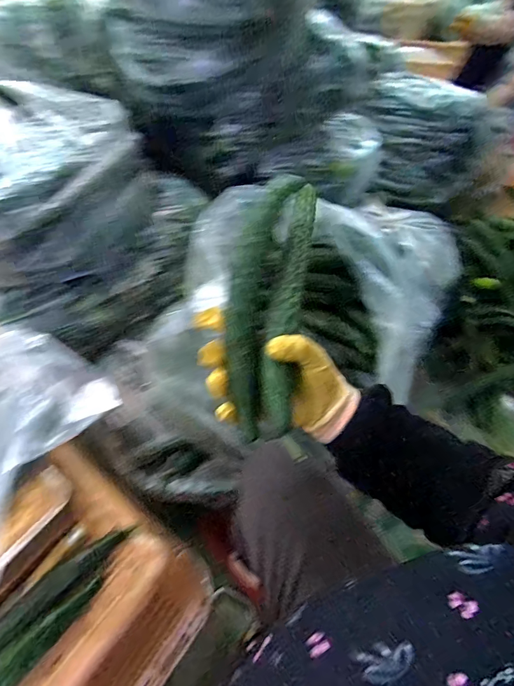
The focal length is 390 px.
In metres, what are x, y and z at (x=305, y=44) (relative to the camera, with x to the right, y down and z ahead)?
(0.093, -0.575, 0.744)

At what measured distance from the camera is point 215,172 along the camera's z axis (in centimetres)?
89.9

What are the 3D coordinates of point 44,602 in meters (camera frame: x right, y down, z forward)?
(-0.258, 0.316, 0.469)

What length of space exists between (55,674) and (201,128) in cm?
92.5

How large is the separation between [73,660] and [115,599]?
0.240 ft

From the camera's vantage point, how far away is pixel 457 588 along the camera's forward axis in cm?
22.4

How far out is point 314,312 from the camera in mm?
715

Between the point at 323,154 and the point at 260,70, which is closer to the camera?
the point at 260,70

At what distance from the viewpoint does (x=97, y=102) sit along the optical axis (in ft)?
2.28

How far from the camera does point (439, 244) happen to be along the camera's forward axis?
104.7 cm

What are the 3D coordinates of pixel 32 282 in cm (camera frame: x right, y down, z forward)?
(-39.0, -10.4, 66.9)

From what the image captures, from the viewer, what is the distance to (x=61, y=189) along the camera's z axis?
0.61 metres

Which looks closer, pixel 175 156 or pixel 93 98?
pixel 93 98

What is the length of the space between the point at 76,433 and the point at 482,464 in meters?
0.43

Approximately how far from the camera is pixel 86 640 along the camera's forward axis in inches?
18.87

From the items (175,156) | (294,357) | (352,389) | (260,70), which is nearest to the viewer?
(294,357)

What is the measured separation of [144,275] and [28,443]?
14.89 inches

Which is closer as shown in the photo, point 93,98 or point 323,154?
point 93,98

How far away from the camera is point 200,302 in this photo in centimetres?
51.8

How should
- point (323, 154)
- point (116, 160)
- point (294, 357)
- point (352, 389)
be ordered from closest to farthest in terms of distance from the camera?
point (294, 357) < point (352, 389) < point (116, 160) < point (323, 154)

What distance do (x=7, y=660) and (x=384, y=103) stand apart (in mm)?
1680

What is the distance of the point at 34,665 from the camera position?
0.45m

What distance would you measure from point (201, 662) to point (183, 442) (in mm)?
456
